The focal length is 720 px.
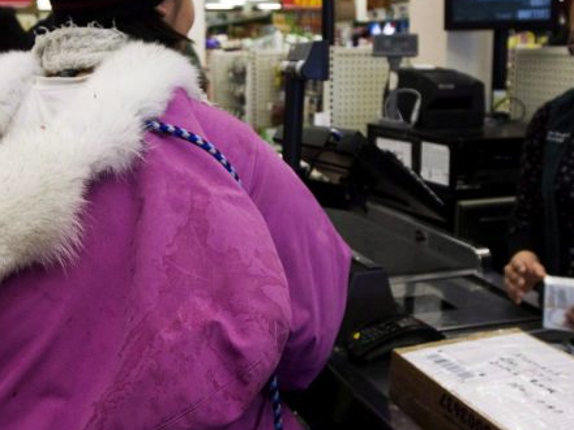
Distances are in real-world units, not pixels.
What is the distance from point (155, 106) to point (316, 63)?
0.76m

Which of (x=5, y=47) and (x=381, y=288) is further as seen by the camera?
(x=5, y=47)

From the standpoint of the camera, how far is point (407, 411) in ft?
3.97

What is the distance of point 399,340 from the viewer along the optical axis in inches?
55.1

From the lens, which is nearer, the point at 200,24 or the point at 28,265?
the point at 28,265

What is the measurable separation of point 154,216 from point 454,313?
1.06 meters

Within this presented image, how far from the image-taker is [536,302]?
5.86 ft

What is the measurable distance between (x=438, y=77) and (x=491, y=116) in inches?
20.2

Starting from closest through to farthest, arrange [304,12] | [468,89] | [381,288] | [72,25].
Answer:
[72,25], [381,288], [468,89], [304,12]

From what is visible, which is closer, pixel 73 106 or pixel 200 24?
pixel 73 106

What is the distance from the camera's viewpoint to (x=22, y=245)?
705 millimetres

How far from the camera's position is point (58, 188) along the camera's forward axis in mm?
727

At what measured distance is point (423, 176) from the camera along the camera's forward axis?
272 cm

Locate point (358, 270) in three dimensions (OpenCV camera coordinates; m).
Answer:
(0.14, 0.11, 1.49)

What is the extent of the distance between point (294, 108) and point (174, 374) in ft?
3.40

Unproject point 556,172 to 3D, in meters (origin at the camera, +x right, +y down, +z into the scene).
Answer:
(0.68, -0.11, 1.88)

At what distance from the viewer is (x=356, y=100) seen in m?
3.41

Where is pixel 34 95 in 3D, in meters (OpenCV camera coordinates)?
(-0.36, -0.17, 0.99)

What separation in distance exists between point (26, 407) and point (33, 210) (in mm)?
197

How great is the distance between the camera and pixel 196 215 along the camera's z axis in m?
0.75

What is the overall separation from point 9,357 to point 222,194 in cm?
28

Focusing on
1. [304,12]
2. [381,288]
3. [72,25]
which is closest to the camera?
[72,25]

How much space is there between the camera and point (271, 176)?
3.04 feet
